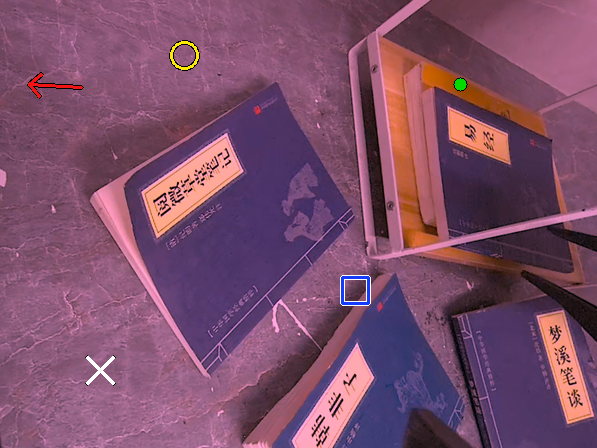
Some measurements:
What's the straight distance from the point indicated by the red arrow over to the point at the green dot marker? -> 15.4 inches
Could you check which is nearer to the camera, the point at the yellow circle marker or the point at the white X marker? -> The point at the white X marker
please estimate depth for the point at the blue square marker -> 14.7 inches
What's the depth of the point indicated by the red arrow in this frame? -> 9.1 inches
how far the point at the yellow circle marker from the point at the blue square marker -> 9.1 inches
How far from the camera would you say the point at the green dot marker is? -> 17.7 inches
